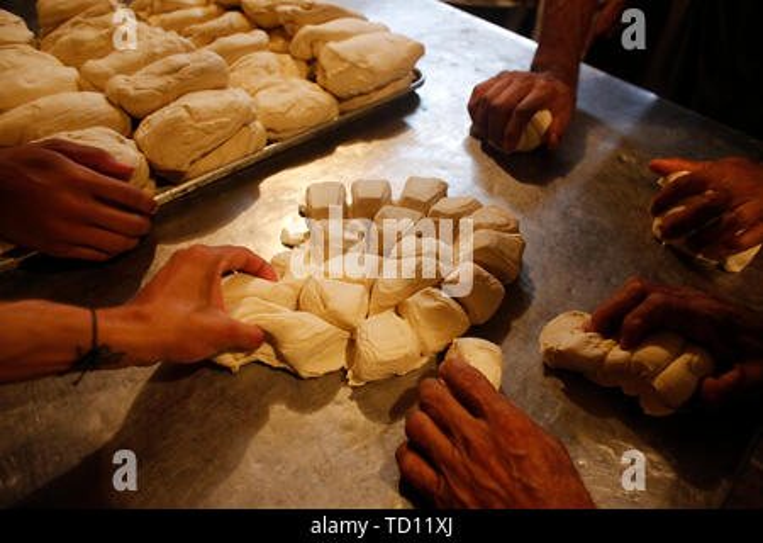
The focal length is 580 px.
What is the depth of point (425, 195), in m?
0.55
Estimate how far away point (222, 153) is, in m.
0.58
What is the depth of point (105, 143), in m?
0.53
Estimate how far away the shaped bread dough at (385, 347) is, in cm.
44.6
